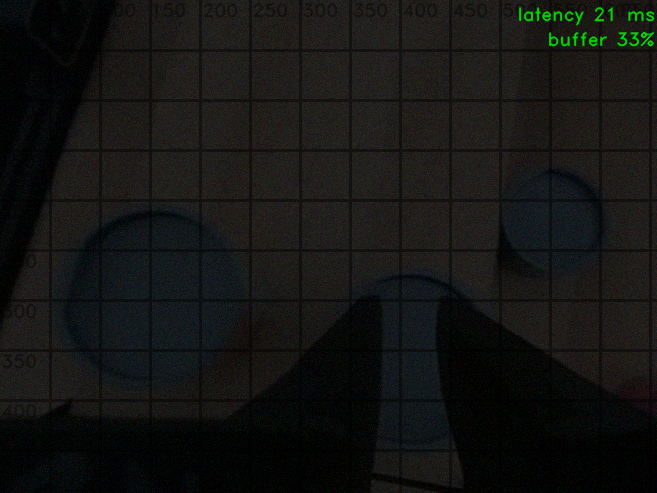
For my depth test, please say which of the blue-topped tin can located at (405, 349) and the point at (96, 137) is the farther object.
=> The point at (96, 137)
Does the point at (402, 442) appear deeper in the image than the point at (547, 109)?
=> No
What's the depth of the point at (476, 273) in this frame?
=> 26.5 centimeters
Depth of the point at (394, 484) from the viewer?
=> 25.3 centimeters
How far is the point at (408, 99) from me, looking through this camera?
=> 28.2 centimeters
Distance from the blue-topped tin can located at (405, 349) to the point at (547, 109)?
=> 23.2 centimeters
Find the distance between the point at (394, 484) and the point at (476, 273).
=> 11.6 centimeters
